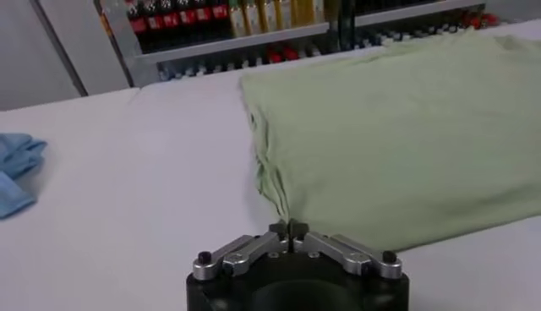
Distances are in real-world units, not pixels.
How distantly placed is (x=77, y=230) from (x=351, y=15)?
1243 millimetres

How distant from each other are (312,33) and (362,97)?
0.947 m

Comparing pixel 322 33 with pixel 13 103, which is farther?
pixel 13 103

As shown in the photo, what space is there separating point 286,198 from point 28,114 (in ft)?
2.151

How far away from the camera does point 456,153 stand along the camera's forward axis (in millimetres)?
321

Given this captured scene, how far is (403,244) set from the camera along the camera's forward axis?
0.243 meters

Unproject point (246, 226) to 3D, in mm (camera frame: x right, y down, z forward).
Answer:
(-24, 66, 278)

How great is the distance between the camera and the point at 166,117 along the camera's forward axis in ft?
1.650

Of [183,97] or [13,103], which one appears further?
[13,103]

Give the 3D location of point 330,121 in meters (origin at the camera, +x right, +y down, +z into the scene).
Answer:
(0.088, -0.057, 0.414)

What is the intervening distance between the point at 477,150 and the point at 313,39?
1.333m

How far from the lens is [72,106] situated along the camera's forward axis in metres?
0.614

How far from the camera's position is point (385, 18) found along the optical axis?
126.5cm

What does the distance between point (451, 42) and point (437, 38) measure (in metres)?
0.045

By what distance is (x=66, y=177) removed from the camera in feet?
1.284

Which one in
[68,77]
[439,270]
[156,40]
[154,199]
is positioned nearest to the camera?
[439,270]

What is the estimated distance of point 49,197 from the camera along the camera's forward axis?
0.358 metres

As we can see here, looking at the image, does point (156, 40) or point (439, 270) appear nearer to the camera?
point (439, 270)

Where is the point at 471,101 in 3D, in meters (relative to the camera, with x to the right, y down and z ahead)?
(0.293, -0.085, 0.404)

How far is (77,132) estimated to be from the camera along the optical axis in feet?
1.651

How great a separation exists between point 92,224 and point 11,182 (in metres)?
0.128

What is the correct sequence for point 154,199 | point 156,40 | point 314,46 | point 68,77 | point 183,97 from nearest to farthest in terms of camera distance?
1. point 154,199
2. point 183,97
3. point 156,40
4. point 314,46
5. point 68,77

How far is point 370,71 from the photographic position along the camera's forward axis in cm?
54.0
